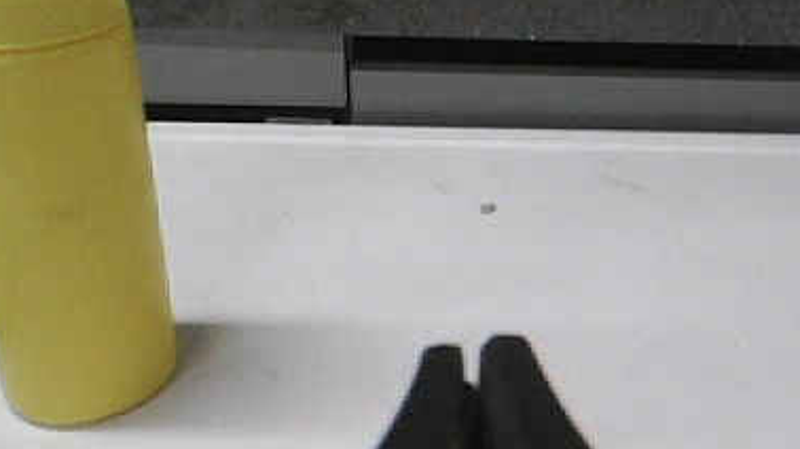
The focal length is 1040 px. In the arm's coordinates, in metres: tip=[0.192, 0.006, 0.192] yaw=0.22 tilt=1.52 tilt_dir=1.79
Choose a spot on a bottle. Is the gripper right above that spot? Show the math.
Bottle: at (22, 7)
Where the gripper would land: below the image
Offset right in the image ~ -0.139 m
Offset up in the image ~ 0.205 m
Image right, in the arm's axes = (cos(yaw), sin(yaw)) = (cos(0.22), sin(0.22)) = (0.976, 0.218)
Image up, in the arm's axes = (-sin(yaw), cos(yaw)) = (-0.218, 0.976)
Move = offset right * image right + offset up * image up = -0.139 * (0.976, 0.218) + 0.205 * (-0.218, 0.976) = (-0.180, 0.170) m
Target = tip + move = (0.192, 0.006) + (-0.180, 0.170) = (0.012, 0.176) m
Distance to move = sqrt((-0.180)**2 + 0.170**2) = 0.248 m
Lined up (within 0.02 m)? 0.248 >= 0.02, so no
